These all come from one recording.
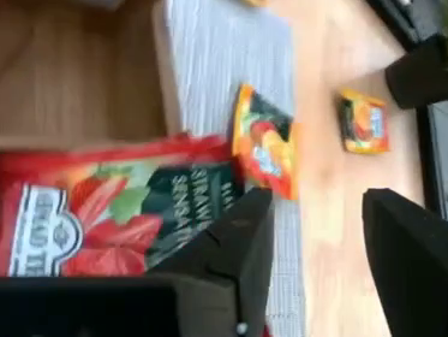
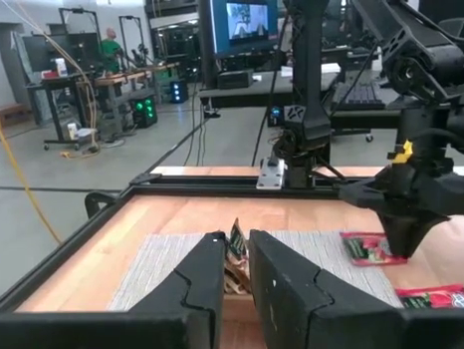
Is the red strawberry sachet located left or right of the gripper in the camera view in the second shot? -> right
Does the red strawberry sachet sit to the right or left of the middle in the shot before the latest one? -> left
